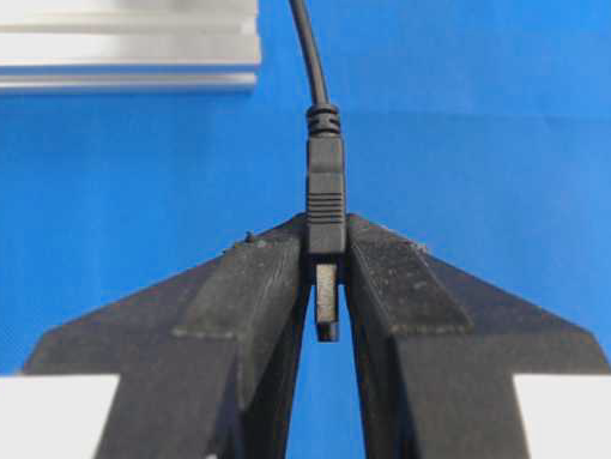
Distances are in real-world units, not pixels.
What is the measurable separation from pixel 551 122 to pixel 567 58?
0.103ft

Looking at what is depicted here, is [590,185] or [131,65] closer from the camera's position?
[131,65]

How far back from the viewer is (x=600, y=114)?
0.318 metres

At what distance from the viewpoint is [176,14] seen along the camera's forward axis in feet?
0.885

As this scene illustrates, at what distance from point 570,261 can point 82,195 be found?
0.622 feet

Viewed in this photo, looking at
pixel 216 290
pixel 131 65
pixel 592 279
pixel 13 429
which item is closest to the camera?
pixel 13 429

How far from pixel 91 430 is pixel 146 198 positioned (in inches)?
8.65

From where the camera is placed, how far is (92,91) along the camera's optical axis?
0.281 meters

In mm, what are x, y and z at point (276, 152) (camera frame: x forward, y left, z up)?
(291, 11, 29)

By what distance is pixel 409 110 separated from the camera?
0.304m

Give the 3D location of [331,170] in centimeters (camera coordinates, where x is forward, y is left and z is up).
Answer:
(14.9, -0.5, 1.1)

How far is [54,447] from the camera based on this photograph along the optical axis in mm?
64

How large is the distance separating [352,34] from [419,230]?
8.5cm

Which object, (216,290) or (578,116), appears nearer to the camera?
(216,290)

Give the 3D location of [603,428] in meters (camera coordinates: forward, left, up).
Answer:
(0.064, -0.025, -0.017)

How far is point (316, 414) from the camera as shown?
27.3cm

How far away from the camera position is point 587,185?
31.0cm

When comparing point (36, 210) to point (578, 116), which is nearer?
point (36, 210)

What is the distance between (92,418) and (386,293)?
4.2 cm

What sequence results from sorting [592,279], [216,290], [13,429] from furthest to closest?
[592,279] → [216,290] → [13,429]

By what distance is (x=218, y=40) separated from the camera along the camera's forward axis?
0.885 ft

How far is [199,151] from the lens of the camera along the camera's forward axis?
287mm

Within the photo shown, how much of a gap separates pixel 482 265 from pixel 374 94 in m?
0.080
